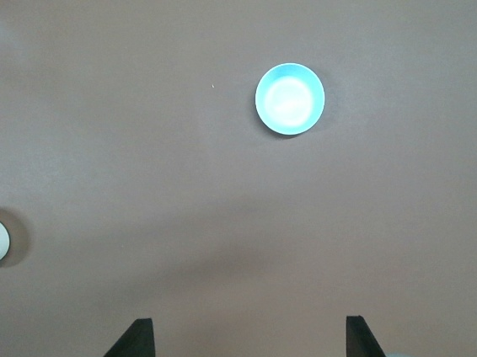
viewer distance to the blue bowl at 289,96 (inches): 24
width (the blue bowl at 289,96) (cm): 12
